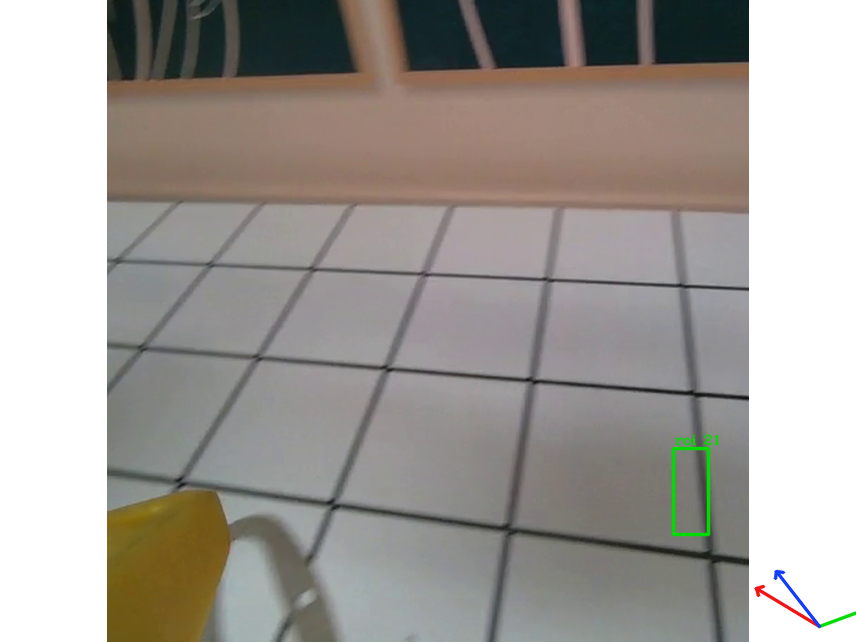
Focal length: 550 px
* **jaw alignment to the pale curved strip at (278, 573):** 10.6 centimetres left / 17.2 centimetres down
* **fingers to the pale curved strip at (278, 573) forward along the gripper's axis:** 12.3 centimetres
